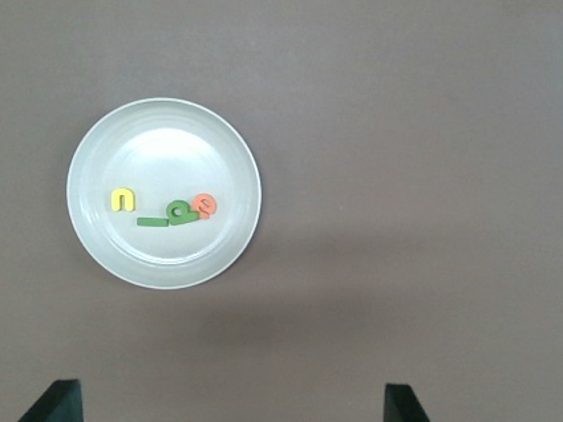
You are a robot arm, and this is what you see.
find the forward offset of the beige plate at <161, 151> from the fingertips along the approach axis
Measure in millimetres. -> Approximately 392 millimeters.
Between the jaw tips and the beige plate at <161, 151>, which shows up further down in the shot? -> The jaw tips are further down in the shot.
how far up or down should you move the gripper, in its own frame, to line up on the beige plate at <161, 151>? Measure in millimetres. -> Looks like 74 millimeters up.
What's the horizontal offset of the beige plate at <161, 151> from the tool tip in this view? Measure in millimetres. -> For the beige plate at <161, 151>: 102 millimeters left.
